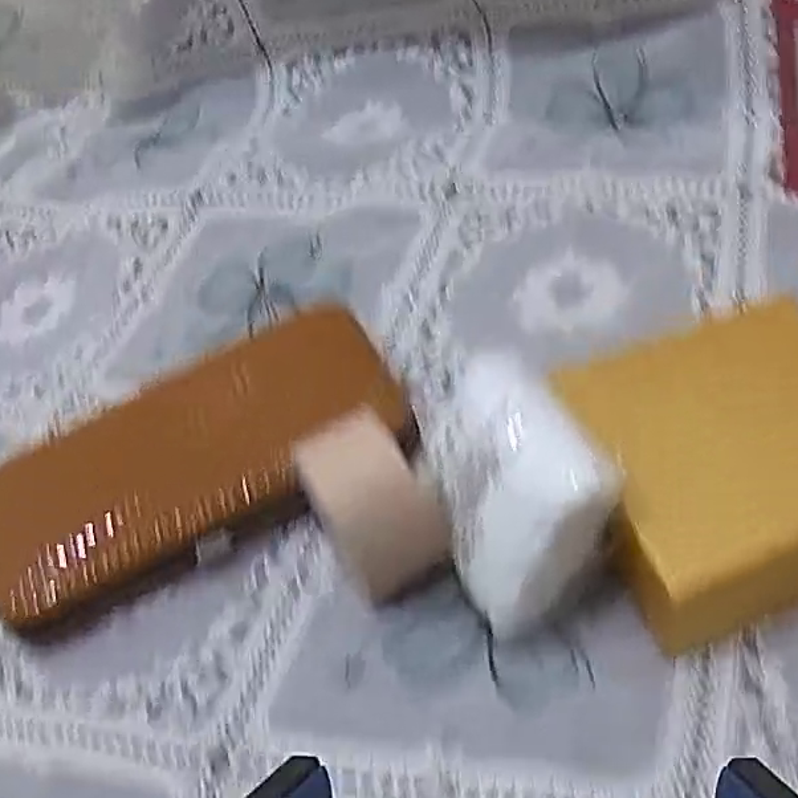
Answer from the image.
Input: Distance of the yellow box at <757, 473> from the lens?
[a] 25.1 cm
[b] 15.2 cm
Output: a
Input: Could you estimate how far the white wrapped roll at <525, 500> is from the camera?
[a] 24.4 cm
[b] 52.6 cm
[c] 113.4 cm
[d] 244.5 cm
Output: a
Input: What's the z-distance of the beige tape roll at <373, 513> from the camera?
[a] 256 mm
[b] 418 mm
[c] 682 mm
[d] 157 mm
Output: a
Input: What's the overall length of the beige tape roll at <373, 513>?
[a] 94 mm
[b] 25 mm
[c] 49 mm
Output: c
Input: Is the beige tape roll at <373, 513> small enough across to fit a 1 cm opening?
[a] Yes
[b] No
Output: b
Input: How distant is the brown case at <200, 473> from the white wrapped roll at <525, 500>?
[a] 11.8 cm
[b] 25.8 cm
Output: a
